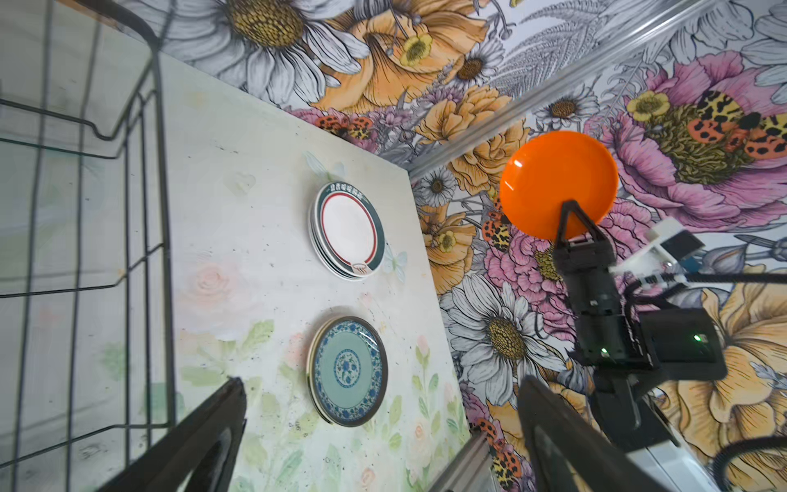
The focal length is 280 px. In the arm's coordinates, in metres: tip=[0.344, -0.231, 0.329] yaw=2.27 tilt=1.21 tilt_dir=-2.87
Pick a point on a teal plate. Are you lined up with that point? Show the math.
Teal plate: pixel (346, 370)
Going straight down, the gripper lands at: (146, 414)
Error right in the image ≈ 0.243 m
Error up in the image ≈ 0.059 m
Image right, in the arm's axes = (cos(yaw), sin(yaw)) = (cos(2.27), sin(2.27)) = (-0.644, 0.765)
Image up, in the arm's axes = (-sin(yaw), cos(yaw)) = (-0.765, -0.644)
Move = error right * image right + error up * image up = 0.243 * (-0.644, 0.765) + 0.059 * (-0.765, -0.644) = (-0.202, 0.148) m
Goal = tip + move = (0.344, -0.231) + (-0.202, 0.148) = (0.142, -0.083) m
Length of the move = sqrt((-0.202)^2 + 0.148^2) = 0.250 m
Lined up (within 0.02 m)? 0.250 >= 0.02, so no
